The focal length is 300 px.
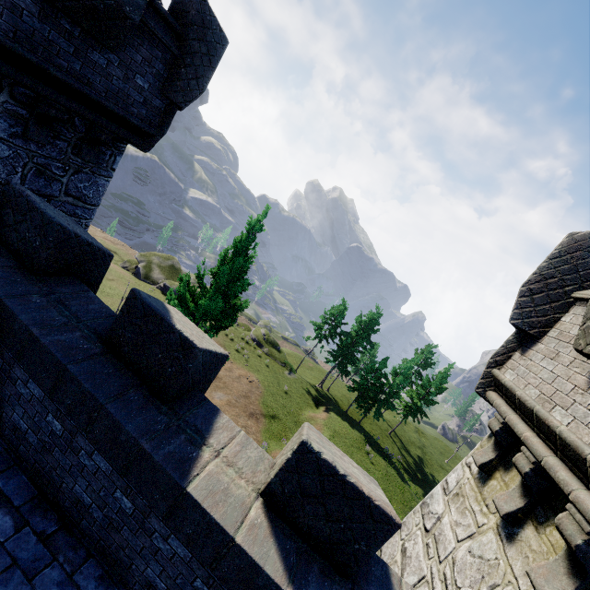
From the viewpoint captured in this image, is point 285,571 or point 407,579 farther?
point 407,579

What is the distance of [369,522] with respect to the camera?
323cm

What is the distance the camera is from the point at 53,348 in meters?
3.69

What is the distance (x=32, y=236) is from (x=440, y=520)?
785 centimetres

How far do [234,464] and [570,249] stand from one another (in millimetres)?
6183

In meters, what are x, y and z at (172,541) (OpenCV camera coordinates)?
(-1.35, 2.73, 3.26)

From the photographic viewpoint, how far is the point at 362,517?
325 cm

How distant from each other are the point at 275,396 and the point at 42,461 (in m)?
29.5

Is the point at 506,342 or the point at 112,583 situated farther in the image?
the point at 506,342

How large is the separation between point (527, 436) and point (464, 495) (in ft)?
5.54

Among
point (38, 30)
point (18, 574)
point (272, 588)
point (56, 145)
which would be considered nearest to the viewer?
point (272, 588)

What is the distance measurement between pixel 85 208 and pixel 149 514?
7158mm

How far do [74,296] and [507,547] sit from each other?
22.5ft

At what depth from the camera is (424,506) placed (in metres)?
5.37

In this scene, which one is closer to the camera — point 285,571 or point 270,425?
point 285,571

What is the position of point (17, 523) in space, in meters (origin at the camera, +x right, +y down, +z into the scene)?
(-3.27, 2.69, 3.47)

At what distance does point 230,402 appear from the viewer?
26.7 meters

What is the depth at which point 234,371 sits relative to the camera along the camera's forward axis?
32188 millimetres

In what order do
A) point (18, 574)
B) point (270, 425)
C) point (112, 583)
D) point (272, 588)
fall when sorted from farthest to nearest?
point (270, 425) → point (112, 583) → point (18, 574) → point (272, 588)

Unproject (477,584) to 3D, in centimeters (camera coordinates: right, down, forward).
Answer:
(217, 344, 351)

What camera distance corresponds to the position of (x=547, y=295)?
4.89 meters

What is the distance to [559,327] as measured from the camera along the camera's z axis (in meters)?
4.52

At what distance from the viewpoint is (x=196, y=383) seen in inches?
175
